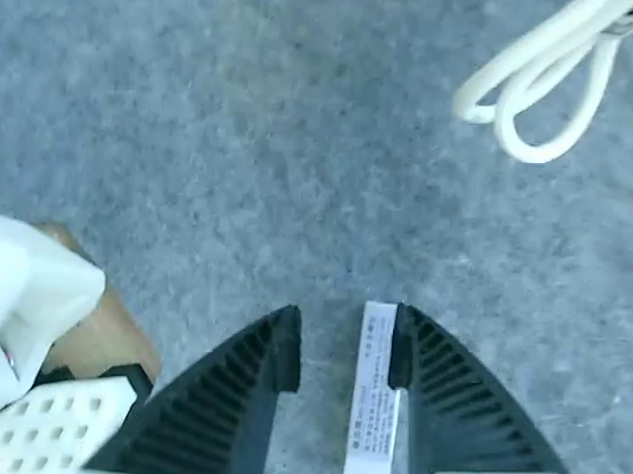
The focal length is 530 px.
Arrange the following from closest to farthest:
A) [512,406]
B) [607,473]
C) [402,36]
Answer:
[512,406]
[607,473]
[402,36]

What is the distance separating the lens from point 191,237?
0.208 m

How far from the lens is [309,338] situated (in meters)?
0.198

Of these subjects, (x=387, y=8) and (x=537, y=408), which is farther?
(x=387, y=8)

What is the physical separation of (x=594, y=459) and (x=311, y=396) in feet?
0.325

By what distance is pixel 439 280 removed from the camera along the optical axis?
19.5 cm

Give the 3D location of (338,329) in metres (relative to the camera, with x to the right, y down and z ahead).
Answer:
(0.008, 0.034, 0.197)

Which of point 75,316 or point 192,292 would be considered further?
point 192,292

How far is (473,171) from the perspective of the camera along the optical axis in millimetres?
200

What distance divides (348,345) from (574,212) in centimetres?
9.7

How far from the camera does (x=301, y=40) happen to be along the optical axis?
217 mm

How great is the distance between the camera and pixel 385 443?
17.5 centimetres

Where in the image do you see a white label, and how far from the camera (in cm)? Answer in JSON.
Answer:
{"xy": [373, 402], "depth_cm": 17.7}

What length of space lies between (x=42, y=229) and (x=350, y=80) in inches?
5.23

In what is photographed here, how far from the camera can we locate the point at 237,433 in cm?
9.1

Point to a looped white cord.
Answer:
(540, 85)

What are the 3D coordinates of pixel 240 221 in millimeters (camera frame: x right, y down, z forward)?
(-29, -6, 207)

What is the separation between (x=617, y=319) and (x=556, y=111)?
80mm

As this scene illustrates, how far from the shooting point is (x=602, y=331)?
186 millimetres
